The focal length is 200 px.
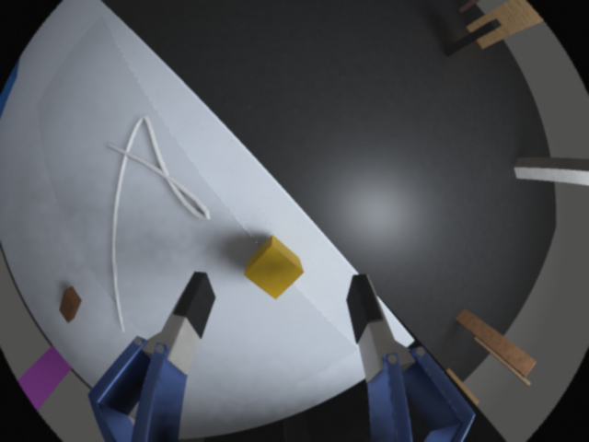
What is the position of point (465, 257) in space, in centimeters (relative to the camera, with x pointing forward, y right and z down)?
(114.8, 135.2, 28.8)

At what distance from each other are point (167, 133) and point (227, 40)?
1.153 metres

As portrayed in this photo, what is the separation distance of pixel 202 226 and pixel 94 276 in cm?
19.9

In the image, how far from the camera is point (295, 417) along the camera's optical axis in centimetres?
31.8

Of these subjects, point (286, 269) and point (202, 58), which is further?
point (202, 58)

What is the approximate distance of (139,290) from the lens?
16.9 cm

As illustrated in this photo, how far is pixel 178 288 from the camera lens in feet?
0.569

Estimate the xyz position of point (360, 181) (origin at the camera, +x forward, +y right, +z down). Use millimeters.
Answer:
(965, 336, -200)

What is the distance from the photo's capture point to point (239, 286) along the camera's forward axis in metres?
0.179

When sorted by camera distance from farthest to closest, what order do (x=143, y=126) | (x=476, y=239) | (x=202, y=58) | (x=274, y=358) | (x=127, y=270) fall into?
1. (x=476, y=239)
2. (x=202, y=58)
3. (x=274, y=358)
4. (x=127, y=270)
5. (x=143, y=126)

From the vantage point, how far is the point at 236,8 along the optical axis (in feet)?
2.296

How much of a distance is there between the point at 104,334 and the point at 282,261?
34.0 cm

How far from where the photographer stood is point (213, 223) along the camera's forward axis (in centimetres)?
16.6

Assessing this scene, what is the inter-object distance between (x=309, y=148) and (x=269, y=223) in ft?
2.706

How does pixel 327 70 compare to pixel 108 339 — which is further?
pixel 327 70

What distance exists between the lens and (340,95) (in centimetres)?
87.7

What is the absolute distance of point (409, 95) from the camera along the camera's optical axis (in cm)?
90.3
